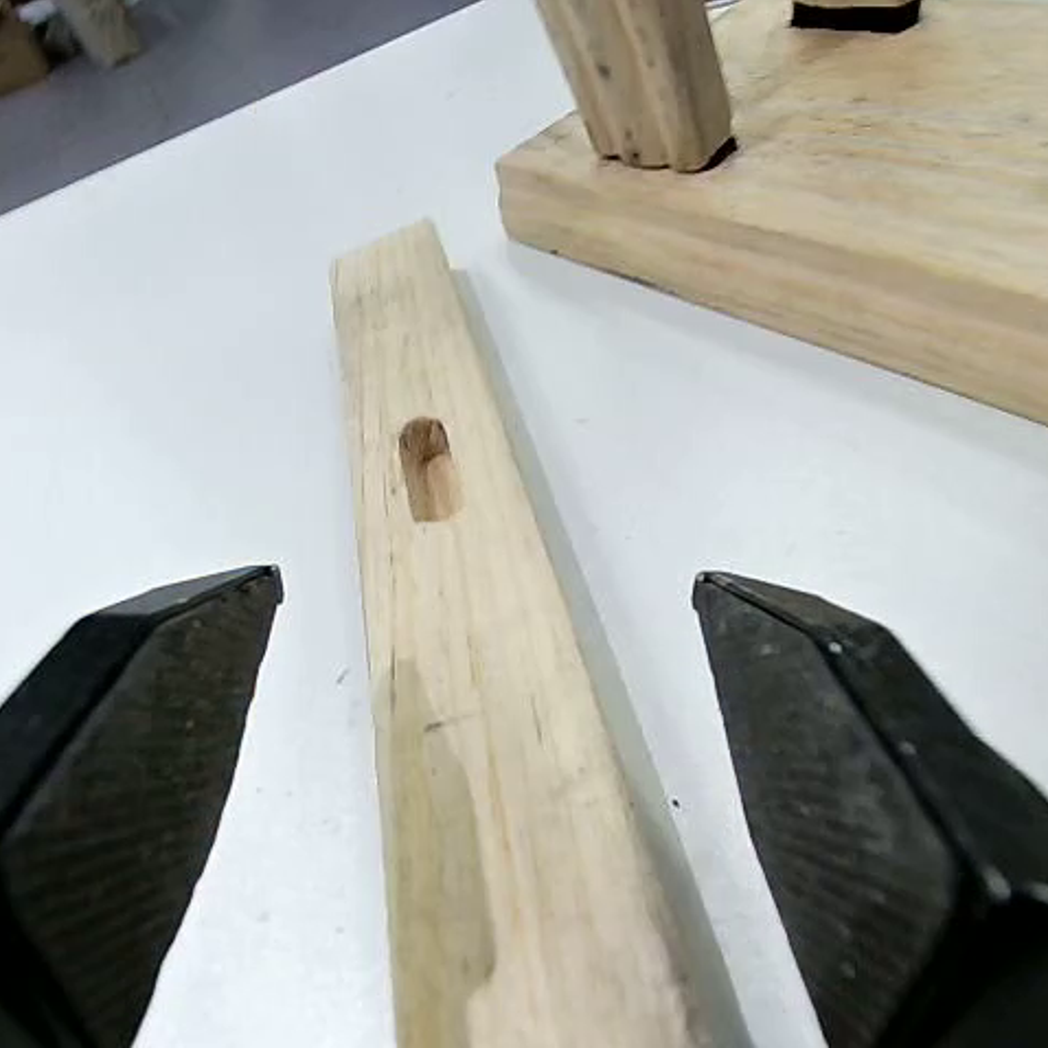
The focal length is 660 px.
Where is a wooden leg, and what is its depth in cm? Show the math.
Location: (636, 55)
Endpoints: (576, 94), (716, 57)
Span in pixels = √((716 - 576)² + (94 - 57)²) = 145 px
Actual span ≈ 3.6 cm
Distance from the camera = focal length × actual span / span in pixels = 660 × 3.6 / 145 = 16.4 cm
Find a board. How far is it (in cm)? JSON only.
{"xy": [957, 202], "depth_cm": 14.0}
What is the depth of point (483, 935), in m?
0.08
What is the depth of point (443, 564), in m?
0.13
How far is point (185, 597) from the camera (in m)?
0.08
